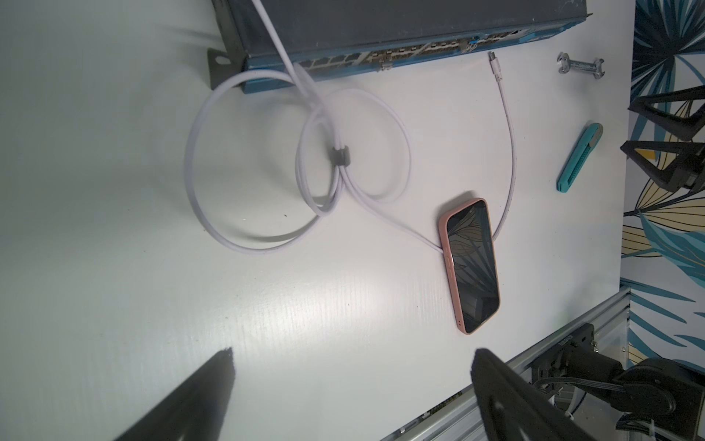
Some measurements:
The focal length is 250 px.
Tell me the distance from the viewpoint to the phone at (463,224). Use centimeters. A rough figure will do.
About 29 centimetres
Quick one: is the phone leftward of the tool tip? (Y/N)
N
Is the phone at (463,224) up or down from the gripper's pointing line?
Down
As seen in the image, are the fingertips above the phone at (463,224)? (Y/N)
N
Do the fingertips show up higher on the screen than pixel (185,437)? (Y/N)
Y
